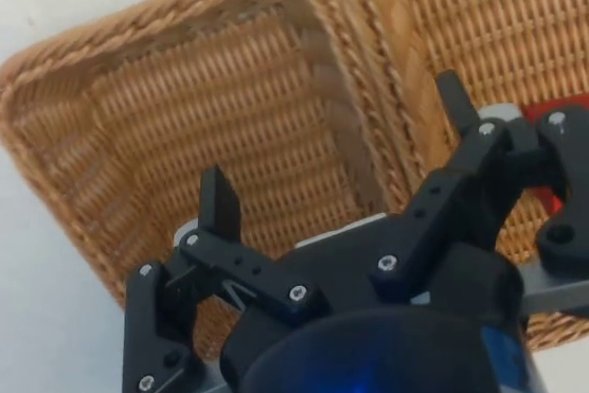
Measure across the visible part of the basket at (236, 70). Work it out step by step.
True size ~ 19.4 cm
Edges: (41, 198), (362, 62)
Size in pixels = sqrt((362 - 41)**2 + (198 - 62)**2) = 349 px
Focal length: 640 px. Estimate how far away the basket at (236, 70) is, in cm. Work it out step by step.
Distance = focal length * true size / size in pixels = 640 * 19.4 / 349 = 35.6 cm
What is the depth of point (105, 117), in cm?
39.6
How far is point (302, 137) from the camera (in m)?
0.399
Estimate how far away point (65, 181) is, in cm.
37.8
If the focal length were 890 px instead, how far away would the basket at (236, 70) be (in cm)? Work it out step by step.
Distance = focal length * true size / size in pixels = 890 * 19.4 / 349 = 49.5 cm
